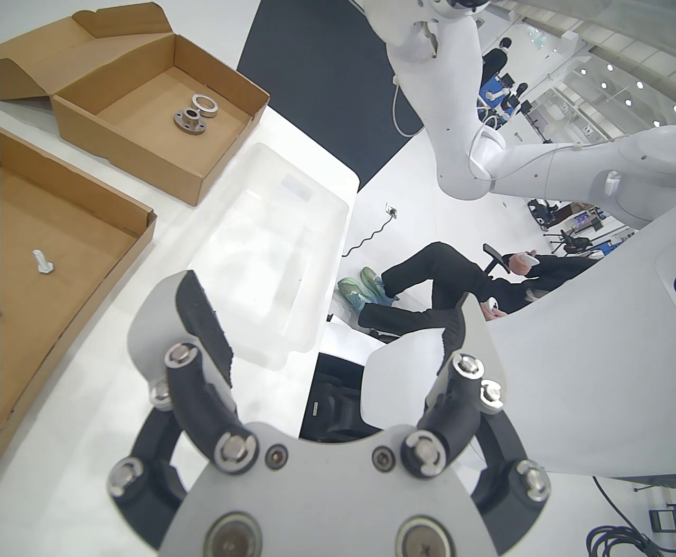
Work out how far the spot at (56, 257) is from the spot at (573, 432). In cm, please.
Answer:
62.3 centimetres
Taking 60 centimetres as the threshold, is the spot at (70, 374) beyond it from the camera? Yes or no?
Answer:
no
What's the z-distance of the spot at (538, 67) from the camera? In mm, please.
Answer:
4986 millimetres
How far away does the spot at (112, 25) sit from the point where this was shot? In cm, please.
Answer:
44.7 centimetres
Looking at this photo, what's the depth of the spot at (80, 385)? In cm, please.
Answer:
25.0 centimetres
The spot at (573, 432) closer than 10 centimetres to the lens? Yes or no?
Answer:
no
